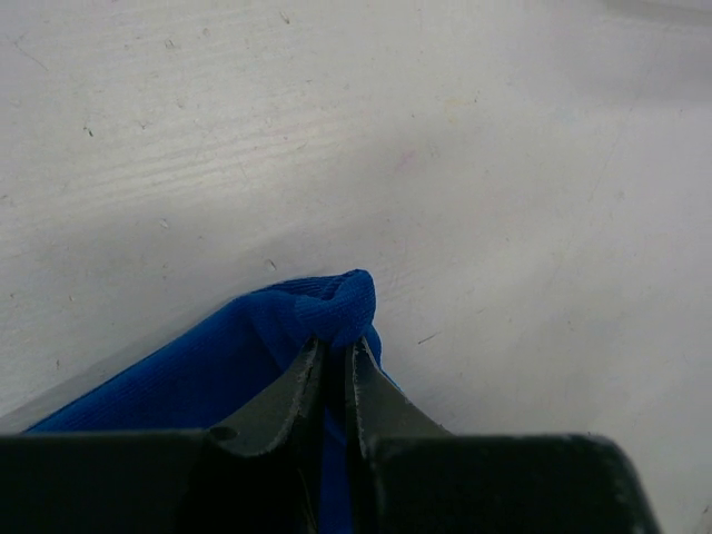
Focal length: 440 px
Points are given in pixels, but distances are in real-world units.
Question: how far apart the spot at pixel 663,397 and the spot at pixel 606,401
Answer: The vector from the spot at pixel 663,397 to the spot at pixel 606,401 has a length of 0.060 m.

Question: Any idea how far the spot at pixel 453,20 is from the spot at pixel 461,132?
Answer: Measured in 3D, the distance from the spot at pixel 453,20 to the spot at pixel 461,132 is 0.049 m.

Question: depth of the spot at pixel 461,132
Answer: The distance between the lens and the spot at pixel 461,132 is 0.202 m.

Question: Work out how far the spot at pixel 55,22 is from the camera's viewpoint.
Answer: The z-distance from the camera to the spot at pixel 55,22 is 0.135 m.

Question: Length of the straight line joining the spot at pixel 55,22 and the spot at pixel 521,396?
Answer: In the real scene, the spot at pixel 55,22 and the spot at pixel 521,396 are separated by 0.256 m, point to point.

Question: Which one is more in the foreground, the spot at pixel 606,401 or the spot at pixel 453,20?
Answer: Of the spot at pixel 606,401 and the spot at pixel 453,20, the lower depth value goes to the spot at pixel 453,20.

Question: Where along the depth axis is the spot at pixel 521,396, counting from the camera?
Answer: As far as I can tell, the spot at pixel 521,396 is 0.237 m from the camera.

